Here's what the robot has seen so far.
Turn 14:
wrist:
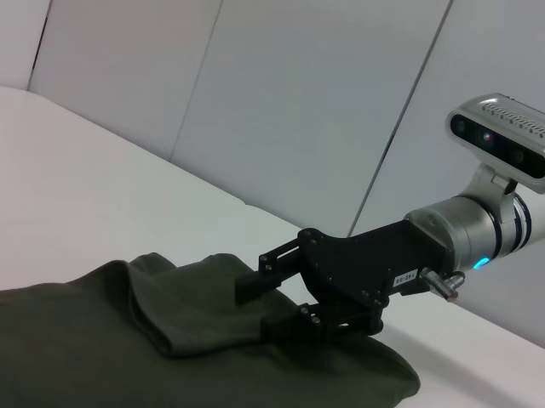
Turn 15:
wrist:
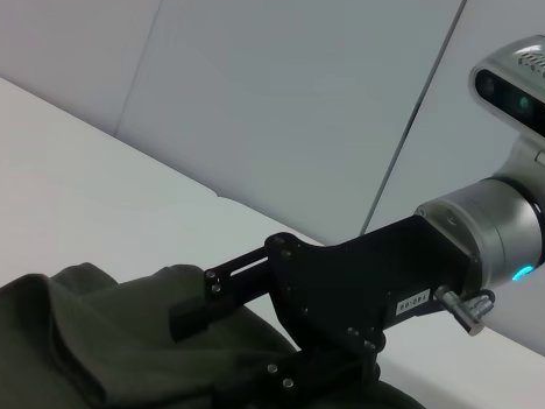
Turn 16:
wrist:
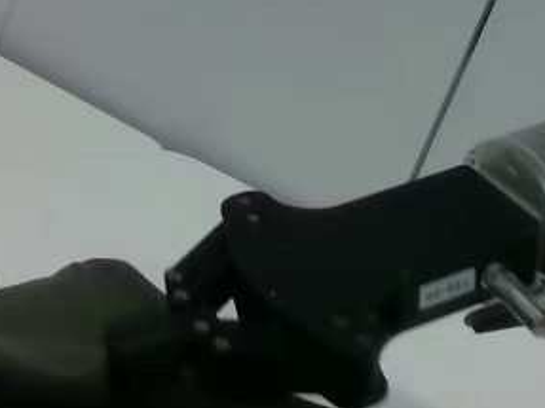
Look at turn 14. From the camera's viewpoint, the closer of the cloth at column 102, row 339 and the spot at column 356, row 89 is the cloth at column 102, row 339.
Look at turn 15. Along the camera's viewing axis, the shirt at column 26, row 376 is 34.9 cm out.
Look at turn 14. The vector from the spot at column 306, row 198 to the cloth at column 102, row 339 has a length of 56.4 cm.
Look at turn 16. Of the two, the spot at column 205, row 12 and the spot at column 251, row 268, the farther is the spot at column 205, row 12.
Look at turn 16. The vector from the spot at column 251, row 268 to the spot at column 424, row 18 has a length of 48.8 cm.
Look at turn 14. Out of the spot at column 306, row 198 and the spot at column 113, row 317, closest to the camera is the spot at column 113, row 317.
